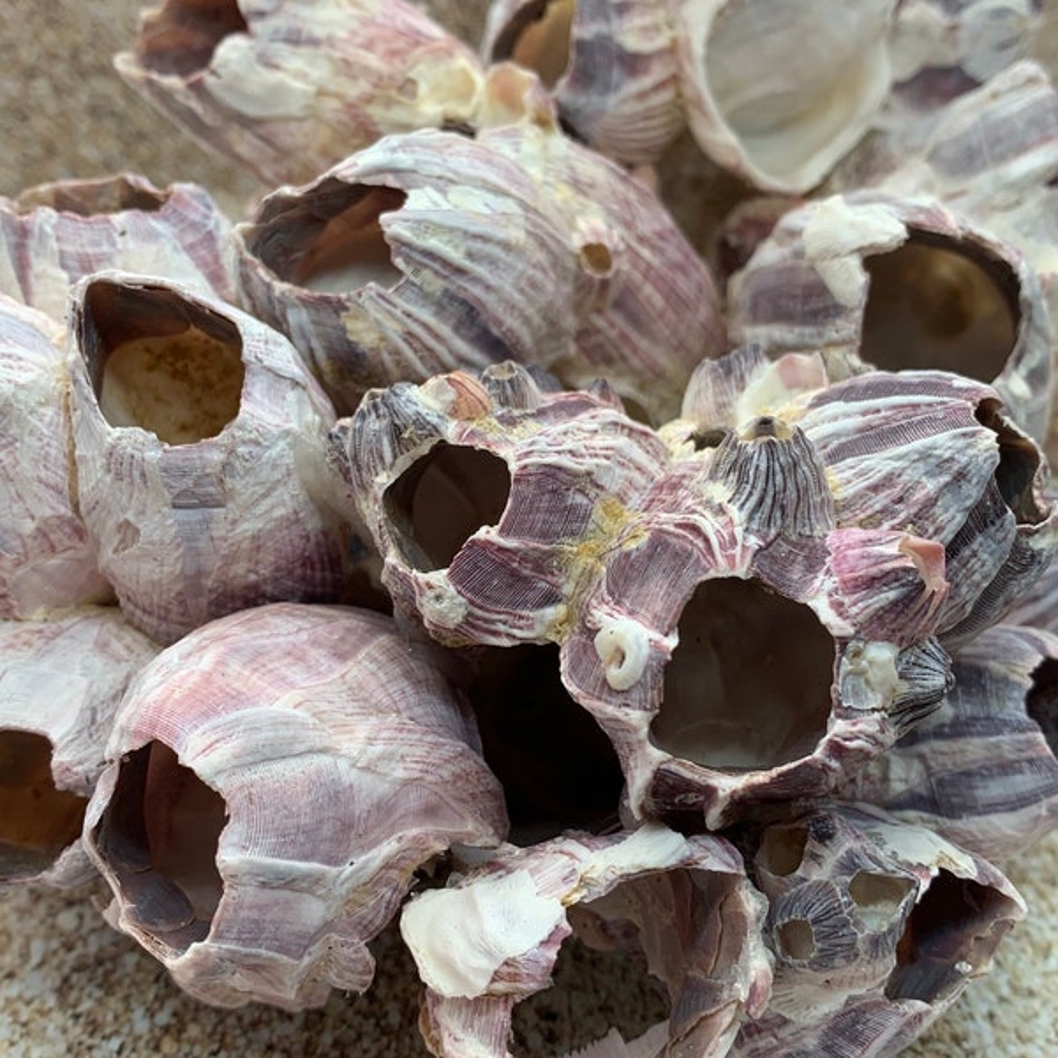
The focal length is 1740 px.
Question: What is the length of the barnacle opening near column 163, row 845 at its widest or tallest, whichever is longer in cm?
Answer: 2.0cm.

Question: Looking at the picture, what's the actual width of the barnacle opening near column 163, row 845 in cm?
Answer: 1.1cm.

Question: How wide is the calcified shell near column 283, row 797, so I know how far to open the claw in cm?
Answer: 3.6cm.

